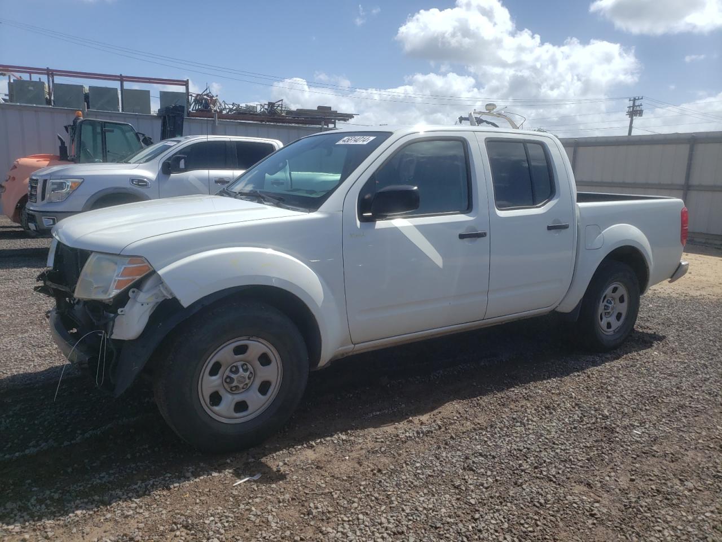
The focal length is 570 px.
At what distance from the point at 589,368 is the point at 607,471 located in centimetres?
184

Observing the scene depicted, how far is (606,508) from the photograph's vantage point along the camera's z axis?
2924 millimetres

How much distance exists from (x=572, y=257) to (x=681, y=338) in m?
2.03

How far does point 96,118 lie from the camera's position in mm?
15195

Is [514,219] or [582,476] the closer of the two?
[582,476]

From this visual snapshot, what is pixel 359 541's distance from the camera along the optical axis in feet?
8.57

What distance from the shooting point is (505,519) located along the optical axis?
2803 millimetres

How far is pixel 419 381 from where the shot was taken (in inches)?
180

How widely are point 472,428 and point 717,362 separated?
2944 mm

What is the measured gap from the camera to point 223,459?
3.30 metres

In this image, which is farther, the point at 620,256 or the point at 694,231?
the point at 694,231

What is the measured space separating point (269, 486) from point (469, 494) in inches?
41.8

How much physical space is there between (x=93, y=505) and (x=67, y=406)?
1.31 m

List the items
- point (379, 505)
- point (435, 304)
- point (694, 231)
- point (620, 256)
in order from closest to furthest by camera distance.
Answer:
point (379, 505), point (435, 304), point (620, 256), point (694, 231)

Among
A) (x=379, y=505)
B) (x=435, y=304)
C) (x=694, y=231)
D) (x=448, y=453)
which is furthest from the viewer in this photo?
(x=694, y=231)

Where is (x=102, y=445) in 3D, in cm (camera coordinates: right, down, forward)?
(-153, 104, 338)

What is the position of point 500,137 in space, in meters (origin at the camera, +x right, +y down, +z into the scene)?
(1.14, -1.09, 4.65)

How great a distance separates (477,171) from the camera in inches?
172

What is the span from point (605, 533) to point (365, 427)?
1.55 m

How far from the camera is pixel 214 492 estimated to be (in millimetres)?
2963

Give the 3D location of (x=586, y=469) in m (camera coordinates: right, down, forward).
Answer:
(1.31, 1.15, 3.29)

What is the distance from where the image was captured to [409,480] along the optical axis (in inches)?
122
